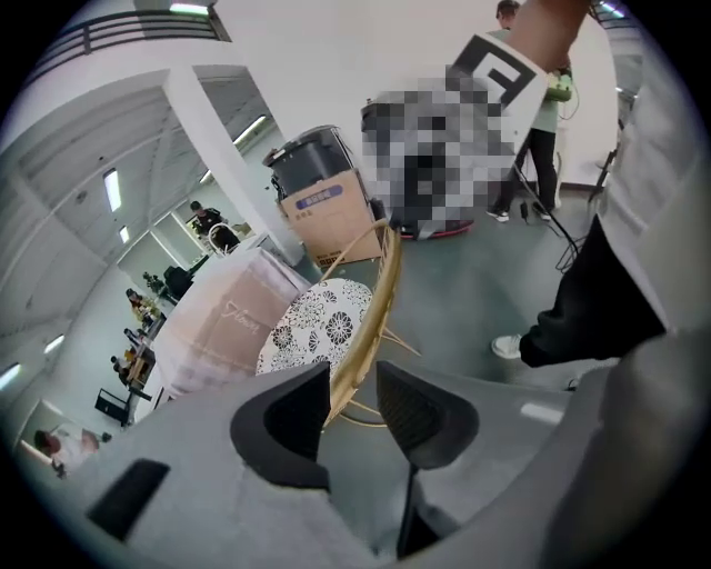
Query: How far away from the viewer does the spot at column 437, row 242 sit? In mm, please.
Result: 1211
Query: Of the spot at column 262, row 276 and the spot at column 443, row 295, which one is farther from the camera?
Result: spot at column 443, row 295
Query: Guess how far the spot at column 260, row 238 is from the lens. In mm, please.
Result: 1429
Query: How far is the spot at column 260, row 238 from the spot at column 437, row 242? In mm, please.
Result: 1545
Query: What depth does the camera see the spot at column 249, row 262 at? In mm, please.
Result: 571
Query: Is it more than 700 mm from the camera to the spot at column 350, row 321? Answer yes or no.
Result: no
Query: Estimate how far from the lens the spot at column 436, row 293 is. In mm, please.
Result: 935
